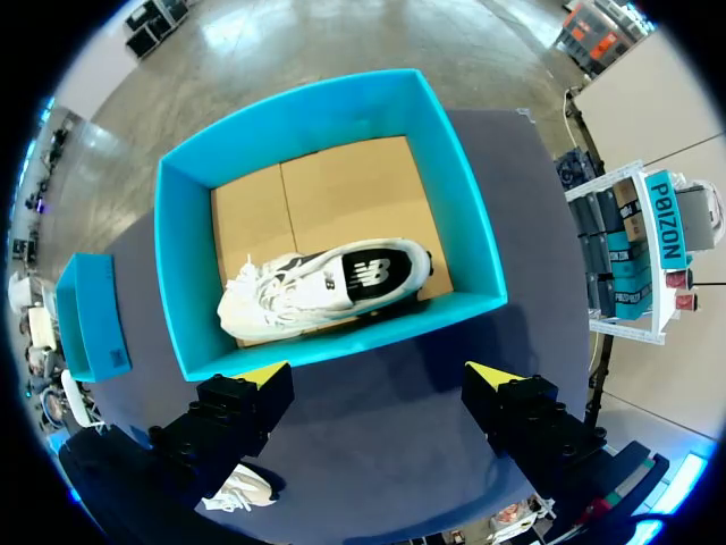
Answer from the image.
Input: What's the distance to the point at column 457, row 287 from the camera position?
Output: 32.4 centimetres
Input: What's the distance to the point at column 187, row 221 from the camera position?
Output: 26.1 centimetres
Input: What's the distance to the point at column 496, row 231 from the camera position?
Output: 35.7 centimetres
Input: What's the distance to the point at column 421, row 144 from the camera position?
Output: 29.4 centimetres
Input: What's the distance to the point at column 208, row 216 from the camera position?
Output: 31.8 centimetres
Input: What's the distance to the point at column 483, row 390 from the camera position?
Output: 8.1 centimetres
